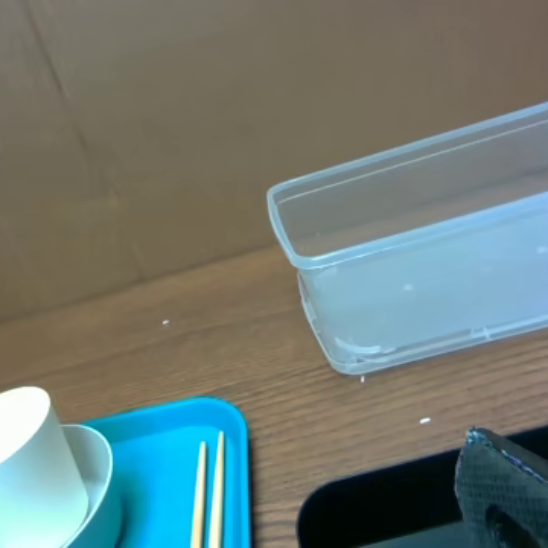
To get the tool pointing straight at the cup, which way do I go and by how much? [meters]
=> left by 0.105 and down by 0.163
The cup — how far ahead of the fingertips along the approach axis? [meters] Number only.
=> 0.128
